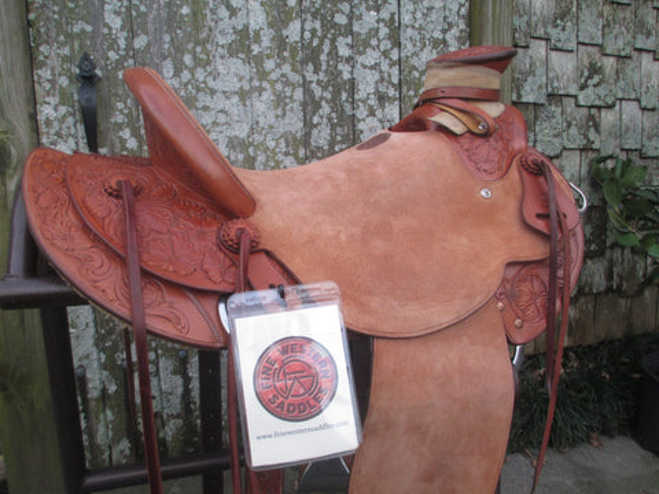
I'm curious how long the hang tag @ (293,375) is.
[1] 30.2 cm [2] 15.1 cm
[2]
Looking at this photo, is the metal bracket @ (88,99) or the hang tag @ (293,375) farther from where the picture was taken?
[1] the metal bracket [2] the hang tag
[1]
Could you tell me the width of the hang tag @ (293,375)?
[1] 5.7 cm [2] 9.8 cm [3] 16.8 cm [4] 29.0 cm
[2]
